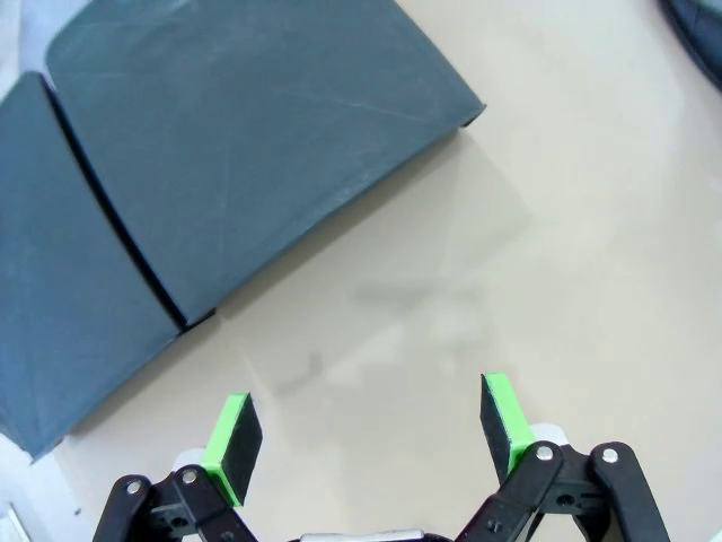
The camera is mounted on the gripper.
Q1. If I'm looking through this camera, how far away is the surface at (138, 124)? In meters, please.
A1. About 0.216 meters.

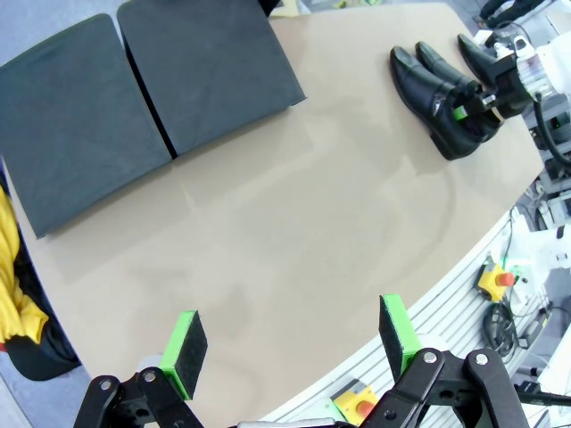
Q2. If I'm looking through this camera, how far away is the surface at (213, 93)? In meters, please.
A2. About 0.417 meters.

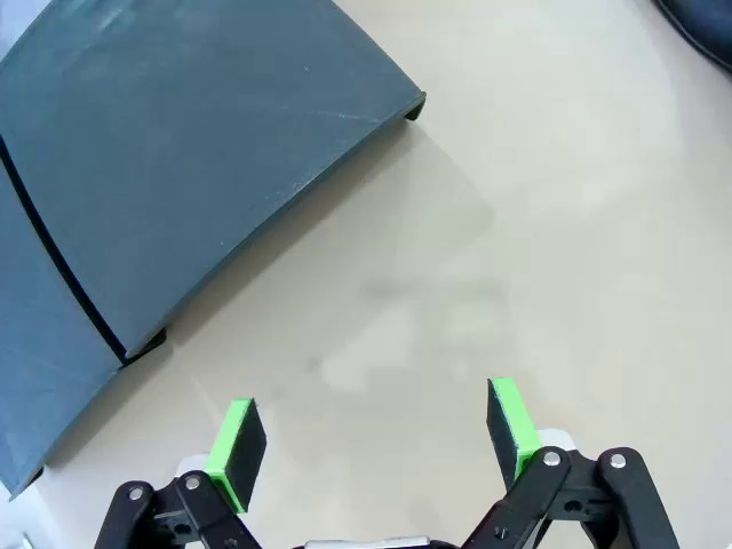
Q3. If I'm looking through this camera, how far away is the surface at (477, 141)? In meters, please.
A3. About 0.247 meters.

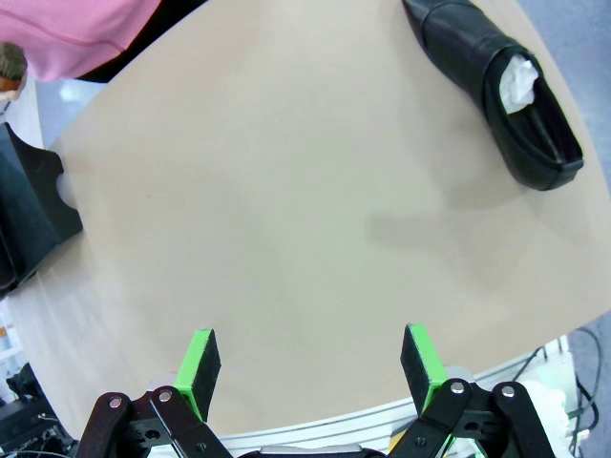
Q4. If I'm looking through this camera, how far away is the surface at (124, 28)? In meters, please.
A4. About 0.519 meters.

